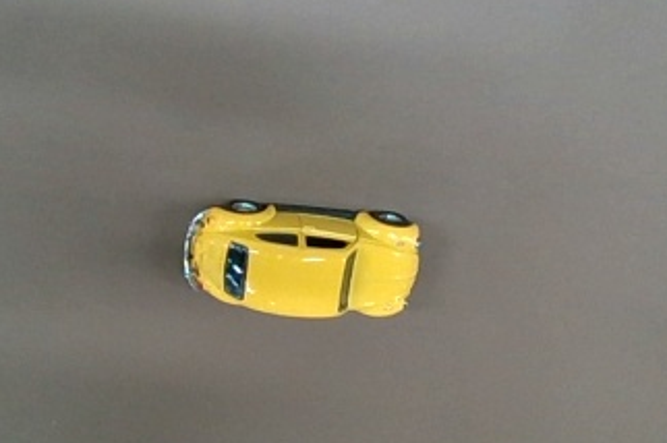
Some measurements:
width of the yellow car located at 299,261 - 5.0cm
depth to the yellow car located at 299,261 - 35.2cm
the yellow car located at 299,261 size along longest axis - 10.8cm
